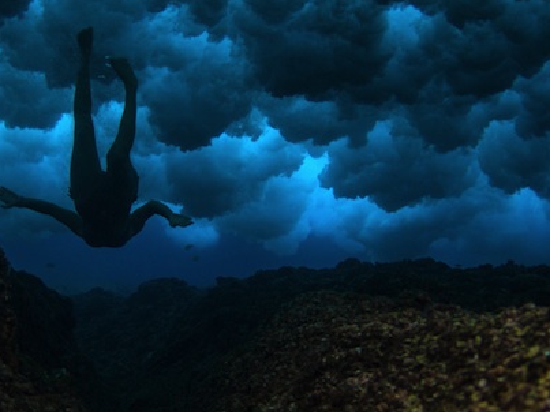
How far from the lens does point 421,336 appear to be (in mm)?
9704

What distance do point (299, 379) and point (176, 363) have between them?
522 inches

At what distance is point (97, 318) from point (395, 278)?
25.9 meters

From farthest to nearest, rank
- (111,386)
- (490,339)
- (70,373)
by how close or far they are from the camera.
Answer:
1. (111,386)
2. (70,373)
3. (490,339)

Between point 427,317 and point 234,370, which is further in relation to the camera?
point 234,370

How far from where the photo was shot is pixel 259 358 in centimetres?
1338

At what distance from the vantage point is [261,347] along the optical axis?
46.4 ft

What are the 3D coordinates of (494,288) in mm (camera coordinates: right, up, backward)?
(8207, -3079, -20214)

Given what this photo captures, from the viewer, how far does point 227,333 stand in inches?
844

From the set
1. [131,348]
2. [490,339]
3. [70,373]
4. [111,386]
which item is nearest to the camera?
[490,339]

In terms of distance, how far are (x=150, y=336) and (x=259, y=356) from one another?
67.1ft

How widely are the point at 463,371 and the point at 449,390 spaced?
0.44 meters

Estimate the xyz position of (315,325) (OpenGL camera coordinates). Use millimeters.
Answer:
(1012, -2963, -13382)

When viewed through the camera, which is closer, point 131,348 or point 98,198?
point 98,198

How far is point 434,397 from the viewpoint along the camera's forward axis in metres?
7.21

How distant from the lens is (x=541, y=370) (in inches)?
226

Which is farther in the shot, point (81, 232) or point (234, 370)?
point (81, 232)

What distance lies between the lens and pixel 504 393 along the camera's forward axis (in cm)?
579

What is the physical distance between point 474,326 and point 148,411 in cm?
1187

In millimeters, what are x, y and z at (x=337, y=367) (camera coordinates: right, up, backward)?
(1161, -2998, -10039)

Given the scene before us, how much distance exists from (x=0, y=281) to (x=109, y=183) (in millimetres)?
8901

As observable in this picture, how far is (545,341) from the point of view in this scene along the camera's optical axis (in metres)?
6.28

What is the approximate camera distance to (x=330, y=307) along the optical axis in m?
15.0
